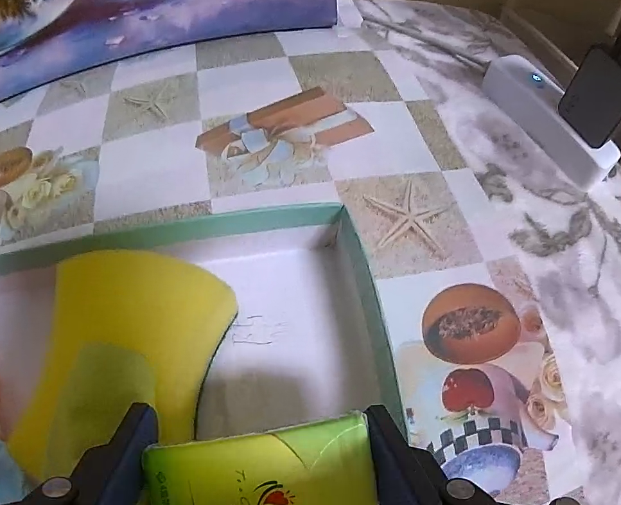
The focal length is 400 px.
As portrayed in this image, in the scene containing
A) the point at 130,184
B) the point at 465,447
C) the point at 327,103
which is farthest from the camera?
the point at 327,103

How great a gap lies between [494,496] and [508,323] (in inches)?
3.21

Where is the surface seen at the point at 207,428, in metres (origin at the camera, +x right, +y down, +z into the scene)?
(-0.040, 0.070, 0.141)

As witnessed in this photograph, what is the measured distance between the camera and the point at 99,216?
0.19 m

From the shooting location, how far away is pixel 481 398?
0.513 ft

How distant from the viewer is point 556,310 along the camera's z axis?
181mm

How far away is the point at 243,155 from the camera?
0.711 ft

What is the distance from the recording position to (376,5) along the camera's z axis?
1.118 ft

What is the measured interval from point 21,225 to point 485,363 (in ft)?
0.86

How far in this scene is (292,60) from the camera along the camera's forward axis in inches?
10.58

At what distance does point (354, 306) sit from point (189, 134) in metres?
0.14

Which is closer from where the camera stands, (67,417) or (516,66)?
(67,417)

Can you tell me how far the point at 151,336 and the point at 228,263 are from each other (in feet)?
0.19

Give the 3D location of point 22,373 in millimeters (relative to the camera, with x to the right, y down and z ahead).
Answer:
(-135, 54, 143)

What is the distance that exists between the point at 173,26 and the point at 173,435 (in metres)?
0.30

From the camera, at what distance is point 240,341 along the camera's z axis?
16.1cm

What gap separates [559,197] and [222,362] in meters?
0.23

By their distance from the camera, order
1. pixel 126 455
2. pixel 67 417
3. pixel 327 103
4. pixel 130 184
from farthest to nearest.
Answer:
pixel 327 103
pixel 130 184
pixel 67 417
pixel 126 455

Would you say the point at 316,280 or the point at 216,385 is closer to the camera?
the point at 216,385

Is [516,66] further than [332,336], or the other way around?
[516,66]

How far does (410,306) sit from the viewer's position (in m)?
0.18

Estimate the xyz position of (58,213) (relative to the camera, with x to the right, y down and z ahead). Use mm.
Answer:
(-143, -27, 194)

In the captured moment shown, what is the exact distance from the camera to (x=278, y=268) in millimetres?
179
